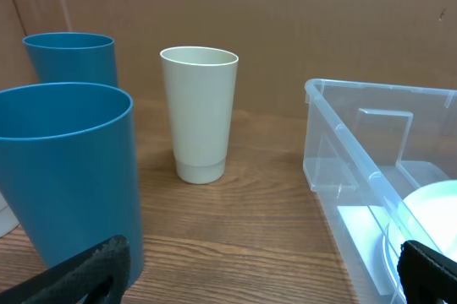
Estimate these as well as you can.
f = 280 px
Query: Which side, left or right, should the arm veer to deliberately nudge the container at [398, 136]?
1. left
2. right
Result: 2. right
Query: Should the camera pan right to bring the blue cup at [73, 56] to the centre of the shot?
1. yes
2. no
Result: 2. no
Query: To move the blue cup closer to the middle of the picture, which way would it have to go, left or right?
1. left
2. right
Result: 2. right
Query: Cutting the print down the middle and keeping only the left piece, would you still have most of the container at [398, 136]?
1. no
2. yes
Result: 1. no
